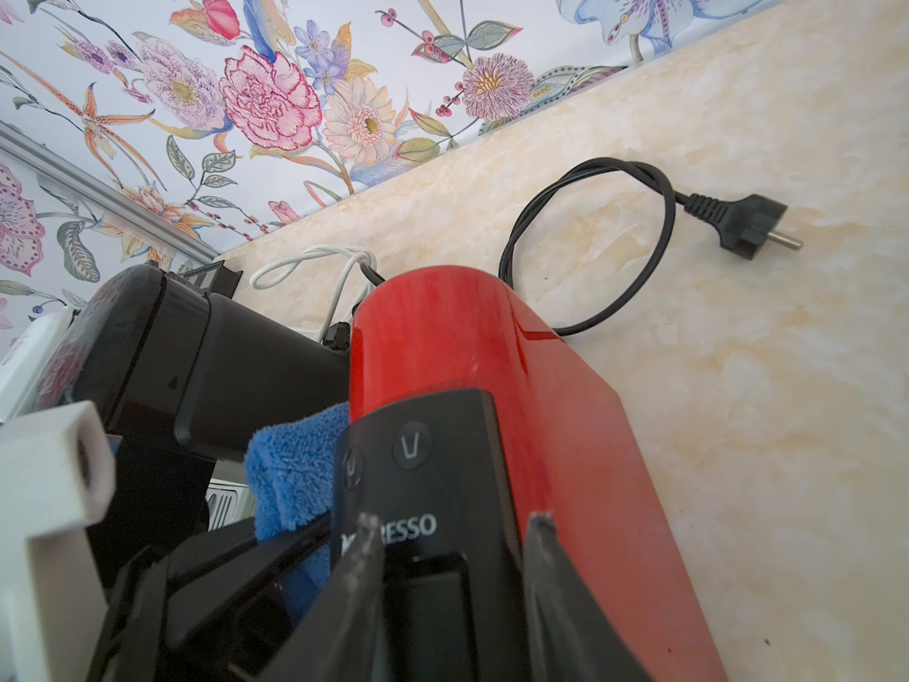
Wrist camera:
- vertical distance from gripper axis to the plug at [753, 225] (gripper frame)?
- Around 1.3 inches up, I think.
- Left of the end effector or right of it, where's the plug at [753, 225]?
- Easy: right.
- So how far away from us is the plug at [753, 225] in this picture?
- Maybe 9.6 inches.
